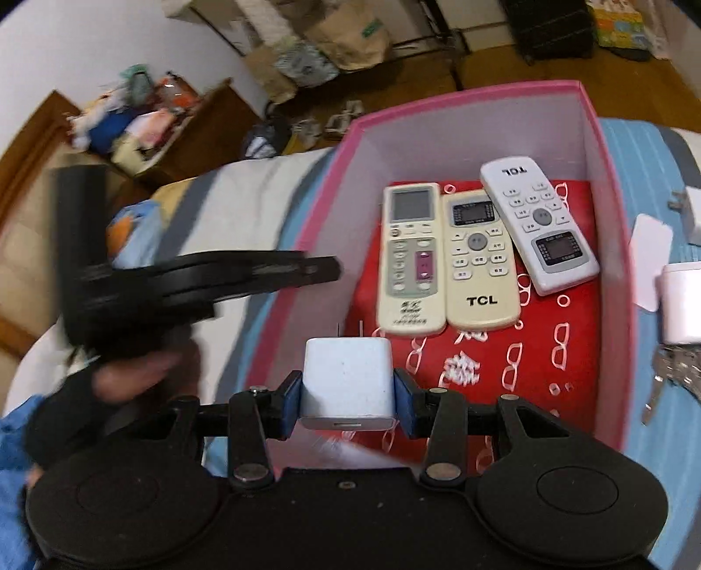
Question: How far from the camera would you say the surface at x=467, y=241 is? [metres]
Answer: I'd estimate 0.249 metres.

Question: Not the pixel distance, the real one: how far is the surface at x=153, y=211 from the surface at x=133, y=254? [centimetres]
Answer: About 14.8 centimetres, straight-line.

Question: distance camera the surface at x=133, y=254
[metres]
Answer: It's about 0.654 metres away.

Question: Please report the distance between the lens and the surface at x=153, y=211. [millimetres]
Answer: 731 millimetres, roughly.

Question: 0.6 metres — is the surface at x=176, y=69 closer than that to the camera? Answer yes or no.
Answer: no

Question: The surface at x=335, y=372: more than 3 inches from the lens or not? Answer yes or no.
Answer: yes

